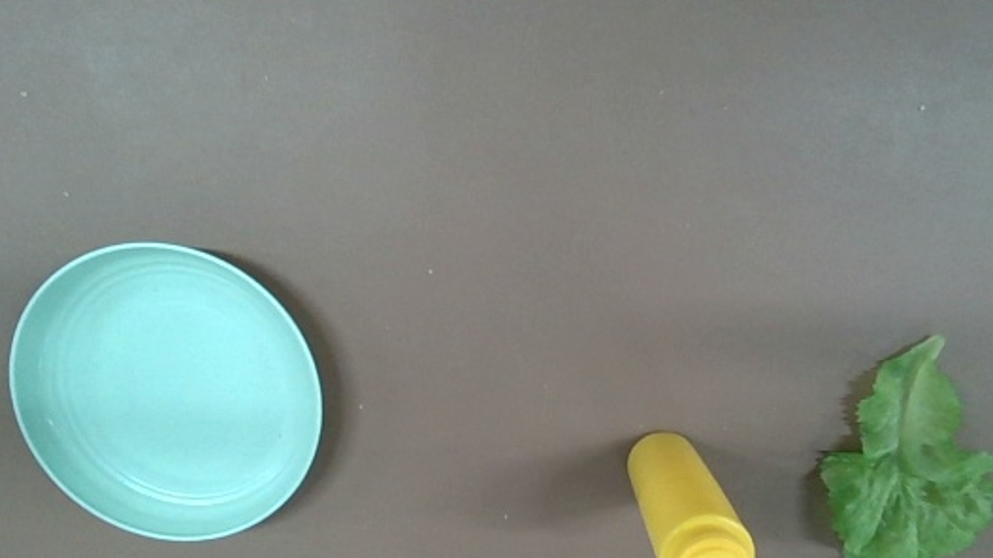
Input: Horizontal direction for moving the mint-green plate at (168, 385) to the green lettuce leaf? (left/right)
Output: right
Input: Which side of the yellow squeeze bottle is the mint-green plate at (168, 385) on in the image, left or right?
Output: left
Input: The mint-green plate at (168, 385) stays where it is. Does the yellow squeeze bottle need to move up or down in the image to get there?
Output: up
